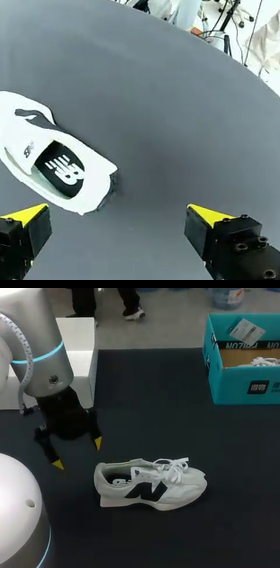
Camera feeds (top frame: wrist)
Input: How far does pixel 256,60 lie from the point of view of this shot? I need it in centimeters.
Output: It's 127.2 cm away.
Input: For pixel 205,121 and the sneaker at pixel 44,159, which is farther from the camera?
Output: Pixel 205,121 sits farther back.
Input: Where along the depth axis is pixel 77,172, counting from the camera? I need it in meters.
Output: About 0.249 m.
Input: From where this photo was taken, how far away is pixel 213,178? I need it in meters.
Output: Approximately 0.298 m.
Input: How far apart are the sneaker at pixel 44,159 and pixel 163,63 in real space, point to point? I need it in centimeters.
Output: My estimate is 26.7 cm.
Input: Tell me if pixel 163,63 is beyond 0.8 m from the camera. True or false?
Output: False
